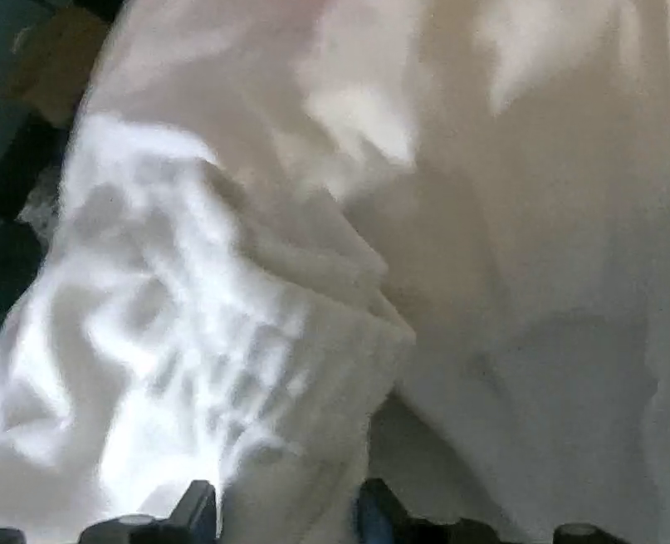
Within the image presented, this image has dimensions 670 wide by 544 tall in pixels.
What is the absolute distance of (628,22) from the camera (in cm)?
25.0

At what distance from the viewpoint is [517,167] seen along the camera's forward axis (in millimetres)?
255

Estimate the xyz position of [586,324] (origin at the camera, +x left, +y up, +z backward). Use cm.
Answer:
(-8.6, -1.6, -19.9)

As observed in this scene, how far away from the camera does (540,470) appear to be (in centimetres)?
18.0

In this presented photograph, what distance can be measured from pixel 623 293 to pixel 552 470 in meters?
0.07

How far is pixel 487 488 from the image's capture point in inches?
7.40

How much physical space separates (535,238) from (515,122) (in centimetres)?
6.6

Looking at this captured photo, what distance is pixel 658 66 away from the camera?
9.00 inches

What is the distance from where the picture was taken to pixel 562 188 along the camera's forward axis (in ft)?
0.77

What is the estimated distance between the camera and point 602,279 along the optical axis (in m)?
0.20

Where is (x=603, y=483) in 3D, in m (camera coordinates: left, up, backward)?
(-0.081, -0.060, -0.165)

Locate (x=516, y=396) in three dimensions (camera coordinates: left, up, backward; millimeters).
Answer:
(-62, -41, -202)

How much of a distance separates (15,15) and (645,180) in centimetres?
172.8

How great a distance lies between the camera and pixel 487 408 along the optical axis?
0.20m

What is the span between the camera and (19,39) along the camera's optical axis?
1451 millimetres
